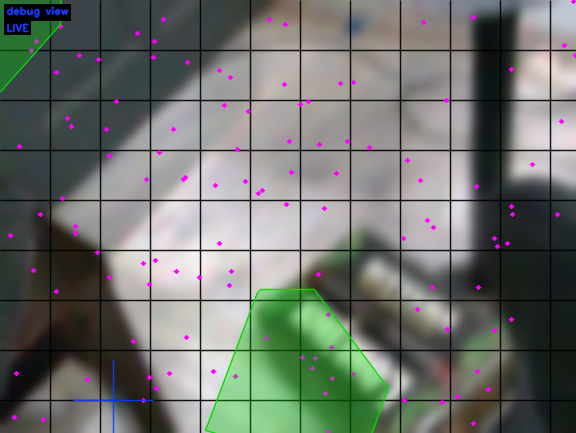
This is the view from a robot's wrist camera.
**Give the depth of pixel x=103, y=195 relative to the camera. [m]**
1.147

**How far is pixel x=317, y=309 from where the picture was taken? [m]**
0.802

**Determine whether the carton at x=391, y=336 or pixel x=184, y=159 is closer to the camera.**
carton at x=391, y=336

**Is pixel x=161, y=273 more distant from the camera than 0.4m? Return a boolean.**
true

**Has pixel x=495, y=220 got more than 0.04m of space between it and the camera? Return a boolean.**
true

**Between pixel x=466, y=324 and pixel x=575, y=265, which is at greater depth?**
pixel x=466, y=324

